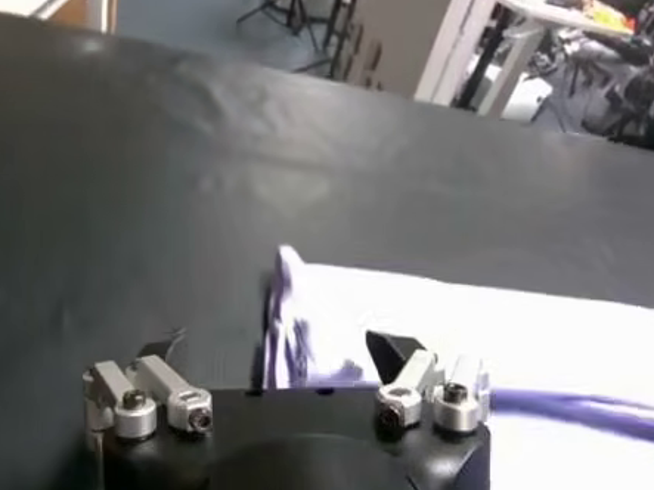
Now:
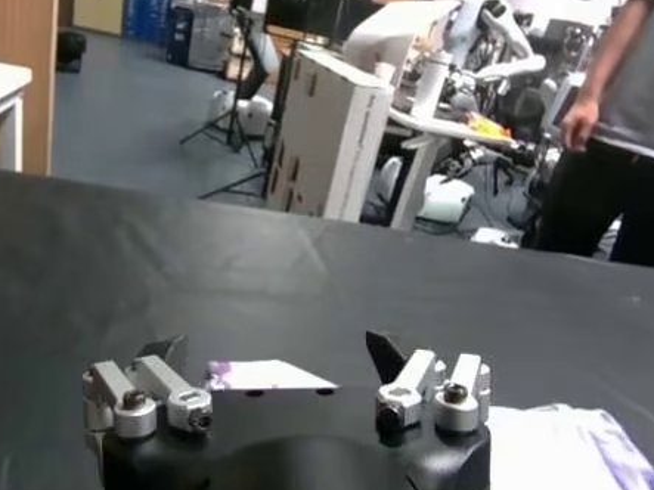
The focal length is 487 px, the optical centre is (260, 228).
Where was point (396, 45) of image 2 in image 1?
out of view
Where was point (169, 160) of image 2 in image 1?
[227, 40]
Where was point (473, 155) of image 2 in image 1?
[567, 49]
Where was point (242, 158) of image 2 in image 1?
[303, 42]
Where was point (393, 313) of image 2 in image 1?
[558, 213]
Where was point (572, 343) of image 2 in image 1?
out of view
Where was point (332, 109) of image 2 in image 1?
out of view
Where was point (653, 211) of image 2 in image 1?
out of view
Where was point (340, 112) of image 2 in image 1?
out of view
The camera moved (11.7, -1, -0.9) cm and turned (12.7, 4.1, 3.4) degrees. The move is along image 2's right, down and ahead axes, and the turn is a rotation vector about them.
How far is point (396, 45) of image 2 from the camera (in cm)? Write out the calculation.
Match in image 1: out of view, so can't triangulate
Estimated depth ~ 236.4 cm
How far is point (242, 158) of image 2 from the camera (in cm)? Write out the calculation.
Match in image 1: (303, 42)
Lens distortion: small
With the camera's turn undone = (303, 42) rotated by (-12.7, -4.1, -3.4) degrees = (259, 157)
Disparity in x = 259 - 242 = 17 px
Pixels from centre = 259 - 260 = -1 px
Depth = (focal length * move right - pixels from centre * move ahead) / disparity = (487 * 11.7 - (-1) * (-0.9)) / 17 = (5697.9 - 0.9) / 17 = 5697 / 17 = 335.1 cm
